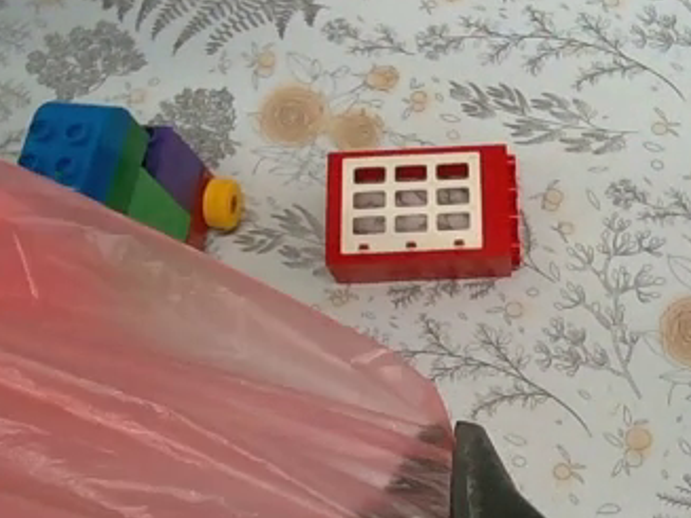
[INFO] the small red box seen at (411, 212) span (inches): 3.9
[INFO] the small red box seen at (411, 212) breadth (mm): 67
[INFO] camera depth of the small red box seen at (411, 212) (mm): 430
